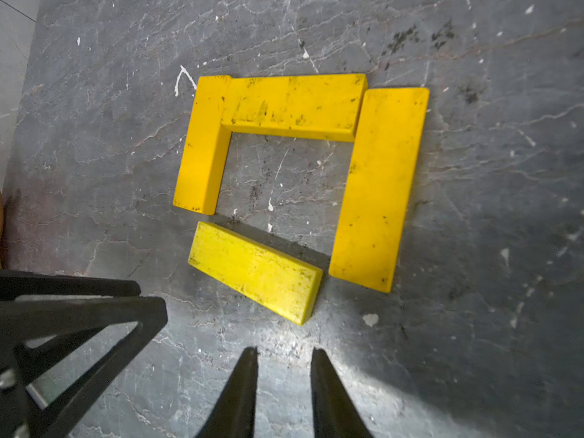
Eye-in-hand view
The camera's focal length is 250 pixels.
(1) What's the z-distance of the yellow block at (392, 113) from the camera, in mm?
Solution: 116 millimeters
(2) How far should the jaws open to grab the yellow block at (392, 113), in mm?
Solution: 29 millimeters
